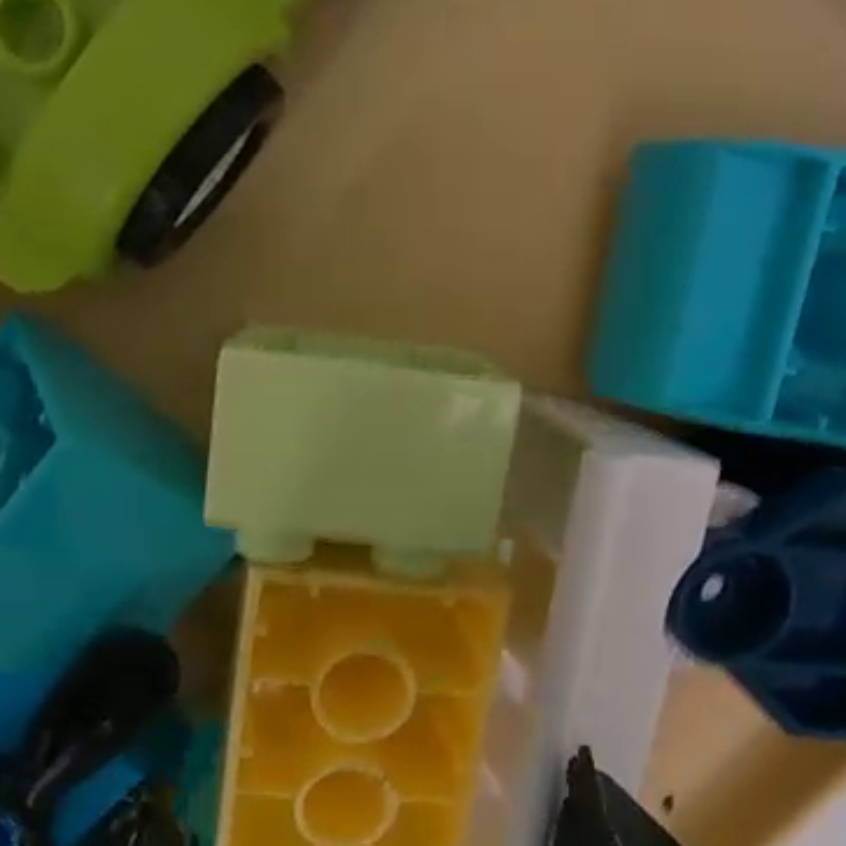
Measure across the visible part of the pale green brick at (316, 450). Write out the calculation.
Real size ≈ 3.1 cm
Opposite edges: (210, 437), (505, 475)
Size in the image = √((505 - 210)² + (475 - 437)²) = 297 px
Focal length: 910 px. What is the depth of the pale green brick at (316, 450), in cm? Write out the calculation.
Depth = focal length × real size / size in the image = 910 × 3.1 / 297 = 9.5 cm
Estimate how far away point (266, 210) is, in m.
0.124
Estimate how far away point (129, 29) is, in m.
0.090
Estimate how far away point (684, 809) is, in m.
0.146
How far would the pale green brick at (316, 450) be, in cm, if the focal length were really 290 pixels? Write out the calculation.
Depth = focal length × real size / size in the image = 290 × 3.1 / 297 = 3.0 cm
